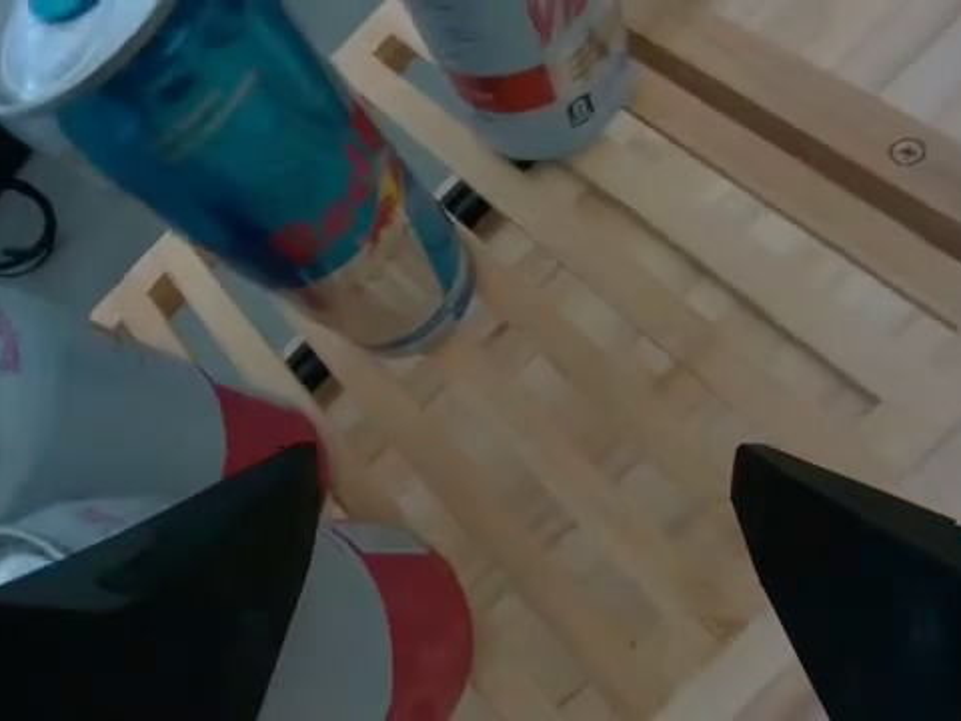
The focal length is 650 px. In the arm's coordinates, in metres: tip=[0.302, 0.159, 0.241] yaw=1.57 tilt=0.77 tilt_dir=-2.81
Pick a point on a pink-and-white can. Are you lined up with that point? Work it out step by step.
Pink-and-white can: pixel (11, 411)
Spot straight below the gripper: (607, 533)
Offset right in the picture ≈ -0.088 m
Offset up in the picture ≈ 0.013 m
Picture right, in the arm's axes = (cos(yaw), sin(yaw)) = (cos(1.57), sin(1.57)) = (0.001, 1.000)
Picture up, in the arm's axes = (-sin(yaw), cos(yaw)) = (-1.000, 0.001)
Move = offset right × picture right + offset up × picture up = -0.088 × (0.001, 1.000) + 0.013 × (-1.000, 0.001) = (-0.013, -0.088) m
Goal = tip + move = (0.302, 0.159) + (-0.013, -0.088) = (0.289, 0.071) m
Length of the move = √((-0.013)² + (-0.088)²) = 0.089 m
Lined up (within 0.02 m)? 0.089 ≥ 0.02, so no
